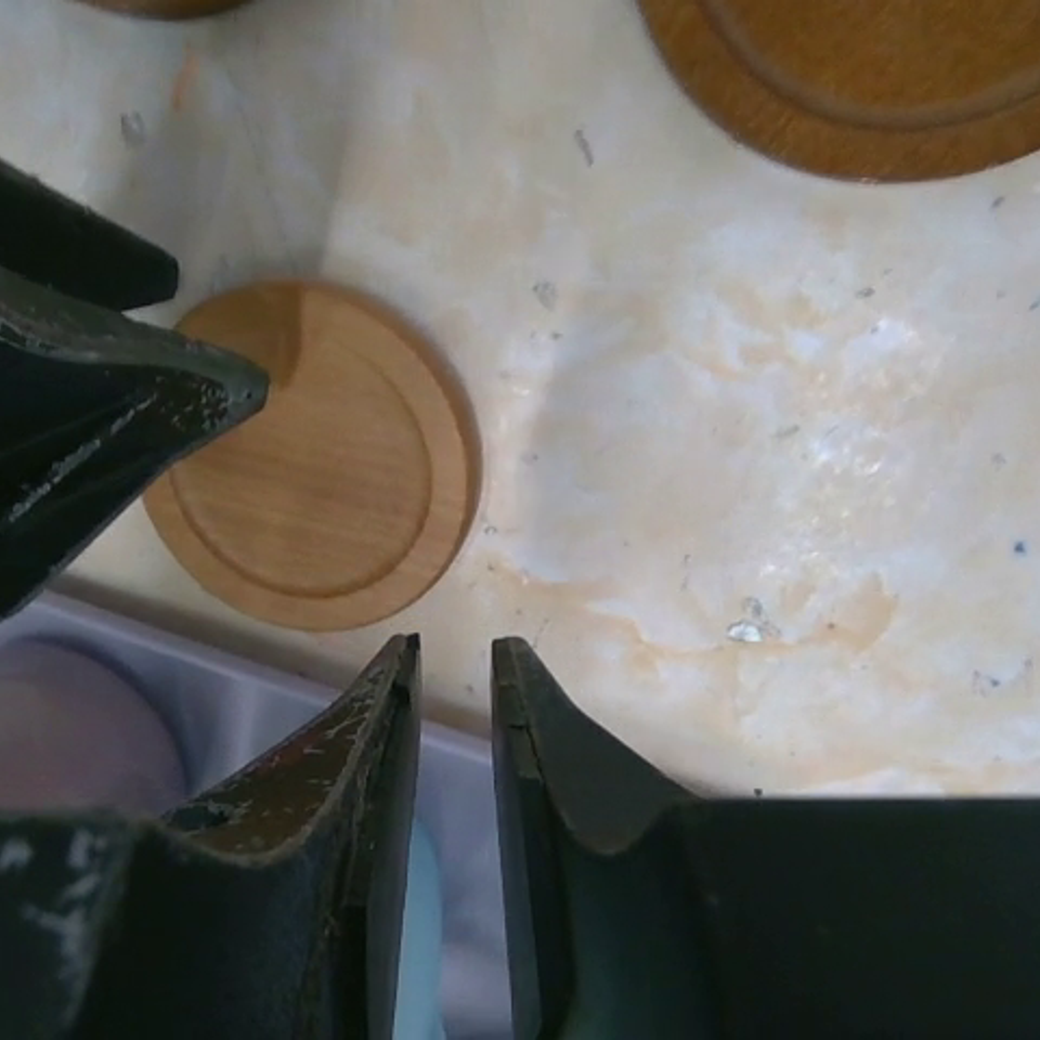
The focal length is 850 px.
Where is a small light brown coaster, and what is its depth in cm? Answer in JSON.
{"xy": [328, 464], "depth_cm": 21.0}
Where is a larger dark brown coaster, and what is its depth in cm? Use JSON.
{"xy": [911, 74], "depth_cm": 15.5}
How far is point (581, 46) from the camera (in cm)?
17.2
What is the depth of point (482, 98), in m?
0.179
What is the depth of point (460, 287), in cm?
19.4
